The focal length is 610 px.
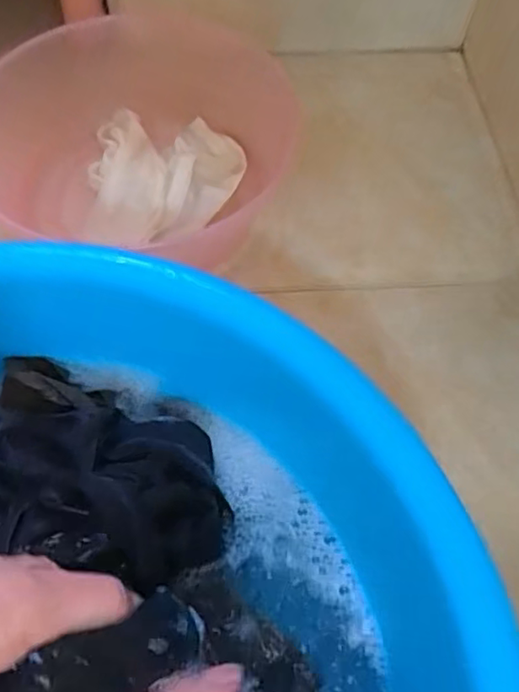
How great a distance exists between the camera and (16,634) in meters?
0.221

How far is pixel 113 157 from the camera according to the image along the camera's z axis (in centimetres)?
59.8

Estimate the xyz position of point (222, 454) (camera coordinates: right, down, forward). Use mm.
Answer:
(-25, 72, 405)

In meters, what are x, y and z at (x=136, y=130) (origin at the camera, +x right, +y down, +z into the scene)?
(-0.125, -0.218, 0.613)

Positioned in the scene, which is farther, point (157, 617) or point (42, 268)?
point (42, 268)

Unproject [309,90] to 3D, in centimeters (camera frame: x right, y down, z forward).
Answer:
(6.2, -31.6, 75.3)

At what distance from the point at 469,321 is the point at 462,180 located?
18.0 centimetres

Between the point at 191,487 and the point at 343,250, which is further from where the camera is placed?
the point at 343,250

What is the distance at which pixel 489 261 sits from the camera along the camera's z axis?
23.37 inches

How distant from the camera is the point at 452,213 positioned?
0.625 metres

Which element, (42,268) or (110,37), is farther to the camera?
(110,37)

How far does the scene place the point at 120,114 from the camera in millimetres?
635

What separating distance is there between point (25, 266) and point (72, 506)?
0.147 m

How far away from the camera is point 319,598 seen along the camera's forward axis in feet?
1.201

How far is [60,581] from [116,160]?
1.486ft

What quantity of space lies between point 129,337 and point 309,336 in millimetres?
124

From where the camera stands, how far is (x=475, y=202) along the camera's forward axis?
0.631 m

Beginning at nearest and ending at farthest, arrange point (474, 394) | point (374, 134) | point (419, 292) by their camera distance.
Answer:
point (474, 394) → point (419, 292) → point (374, 134)

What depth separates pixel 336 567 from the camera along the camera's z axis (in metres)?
0.374

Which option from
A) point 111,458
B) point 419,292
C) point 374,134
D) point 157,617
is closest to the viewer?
point 157,617

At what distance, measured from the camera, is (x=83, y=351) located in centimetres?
40.8

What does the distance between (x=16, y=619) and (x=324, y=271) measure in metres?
0.426

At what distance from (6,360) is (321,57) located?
55.6cm
